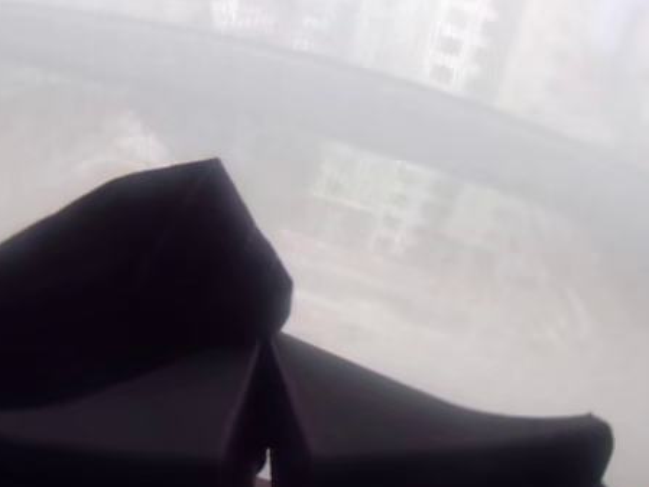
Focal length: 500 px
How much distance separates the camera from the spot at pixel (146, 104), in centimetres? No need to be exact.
Roughly 43 centimetres
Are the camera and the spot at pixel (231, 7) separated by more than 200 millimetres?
Yep
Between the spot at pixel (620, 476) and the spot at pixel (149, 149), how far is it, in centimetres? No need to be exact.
Roughly 73 centimetres
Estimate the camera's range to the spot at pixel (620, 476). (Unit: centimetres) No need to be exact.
Roughly 55 centimetres
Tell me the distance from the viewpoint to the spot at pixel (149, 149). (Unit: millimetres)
Roughly 448 millimetres
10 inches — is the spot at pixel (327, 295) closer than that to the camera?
Nope
